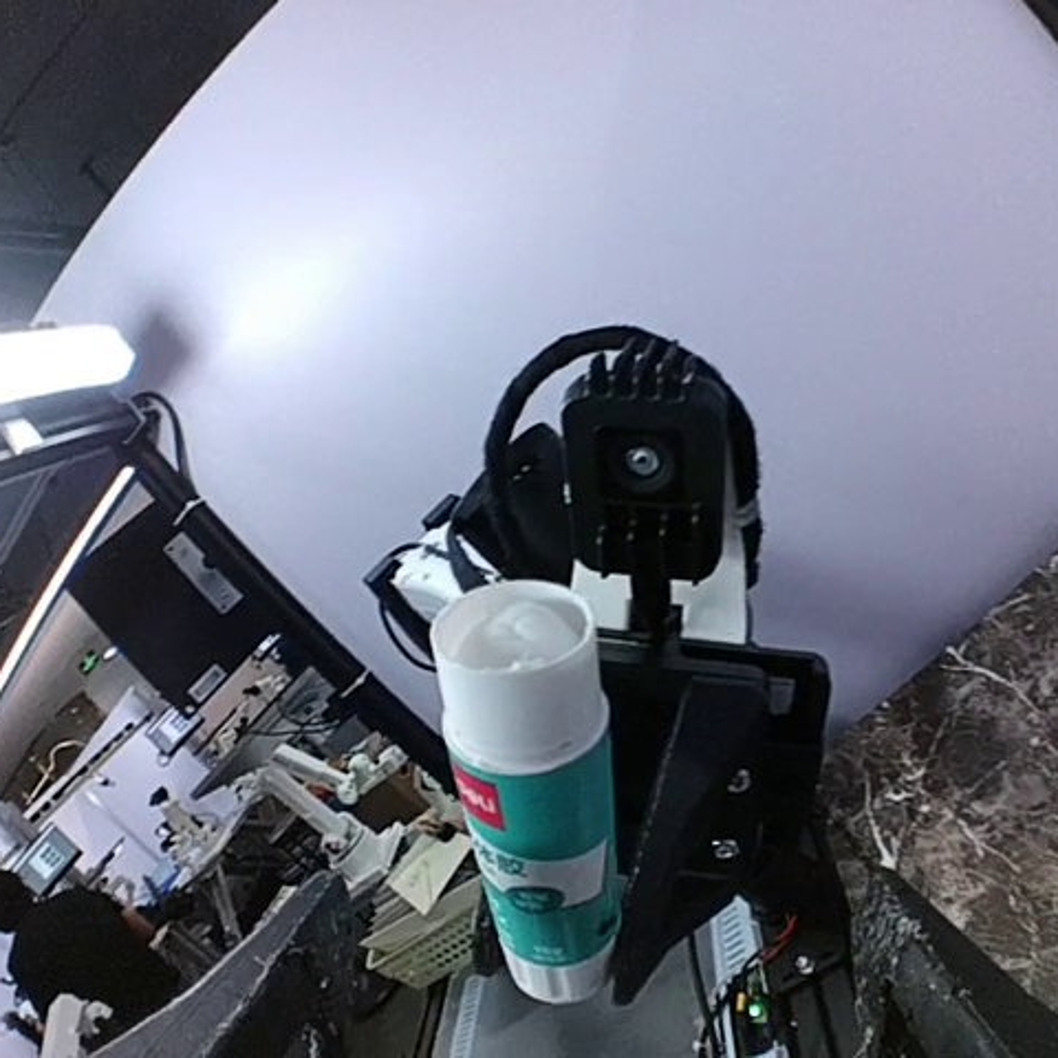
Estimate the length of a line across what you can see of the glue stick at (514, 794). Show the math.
Real size ≈ 2.3 cm
Endpoints: (461, 801), (612, 783)
Size in pixels = √((612 − 461)² + (801 − 783)²) = 152 px
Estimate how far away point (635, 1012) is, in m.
0.59
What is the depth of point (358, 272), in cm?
65.4
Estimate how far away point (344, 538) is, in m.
0.72
